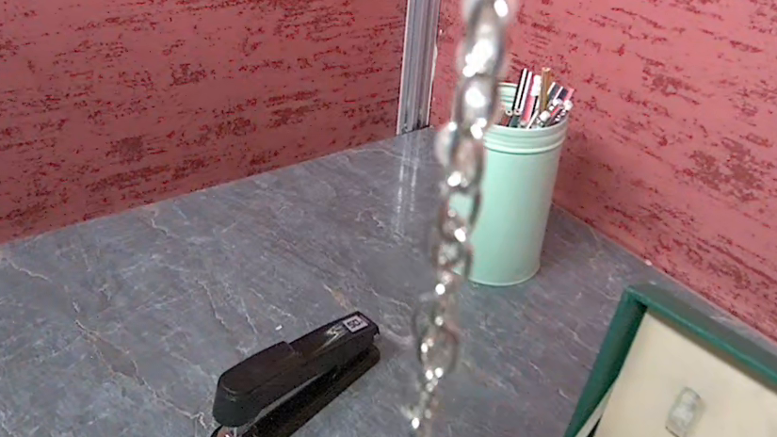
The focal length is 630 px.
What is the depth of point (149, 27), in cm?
70.1
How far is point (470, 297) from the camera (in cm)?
59.8
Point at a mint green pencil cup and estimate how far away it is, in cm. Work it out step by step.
Pixel: (524, 149)
Edge pixels: (503, 284), (527, 129)
Apparent span = sqrt((527 - 503)**2 + (284 - 129)**2) = 157 px
Actual span ~ 15.0 cm
Distance from the camera = focal length * actual span / apparent span = 630 * 15.0 / 157 = 60.2 cm
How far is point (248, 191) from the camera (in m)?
0.738
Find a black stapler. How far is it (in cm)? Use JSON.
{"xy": [272, 392], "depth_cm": 42.9}
